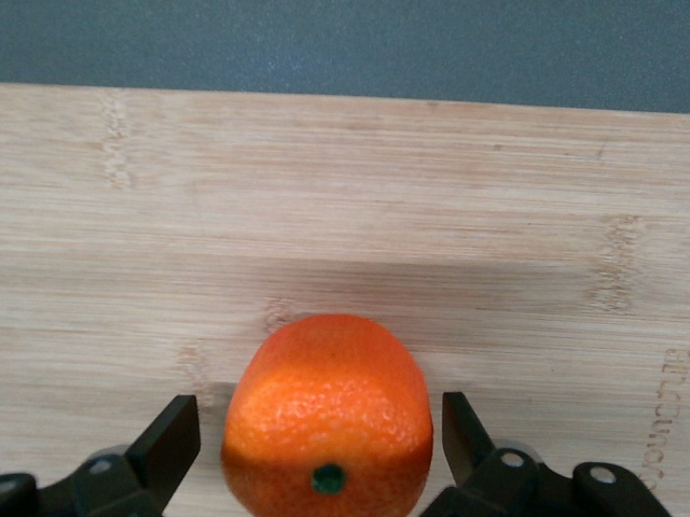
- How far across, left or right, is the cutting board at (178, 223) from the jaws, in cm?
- 5.2 centimetres left
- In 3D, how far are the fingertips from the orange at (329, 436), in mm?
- 56 millimetres
